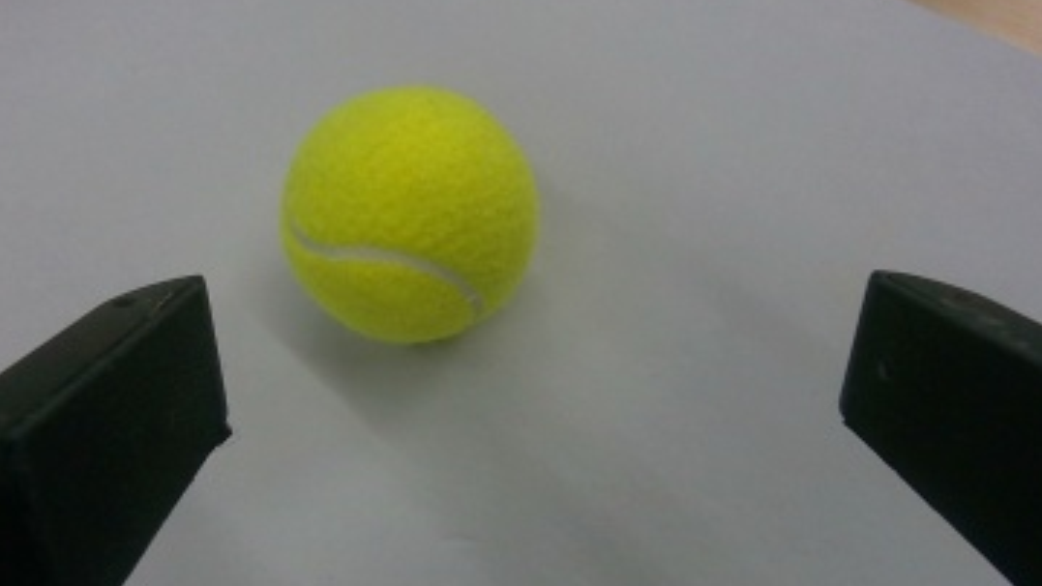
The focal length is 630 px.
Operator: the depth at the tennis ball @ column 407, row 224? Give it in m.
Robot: 0.137 metres
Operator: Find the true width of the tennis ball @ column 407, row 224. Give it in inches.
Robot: 2.4 inches
